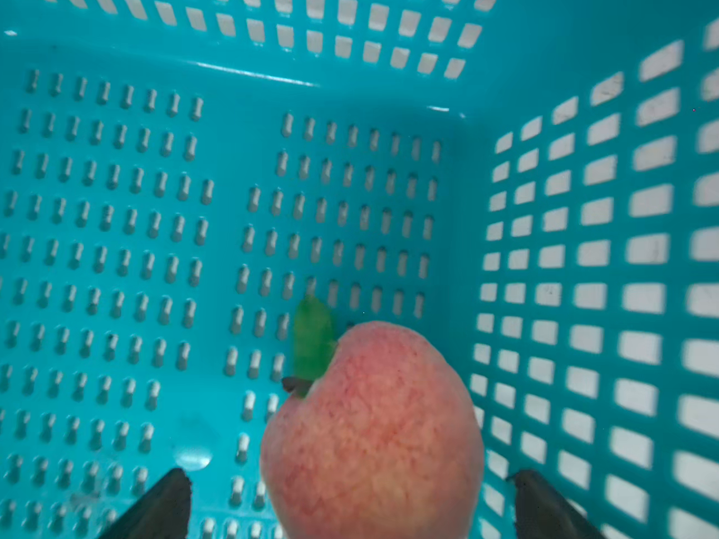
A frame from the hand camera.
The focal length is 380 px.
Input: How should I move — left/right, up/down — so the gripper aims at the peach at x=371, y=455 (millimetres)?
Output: Shift it 5 mm right and 13 mm up.
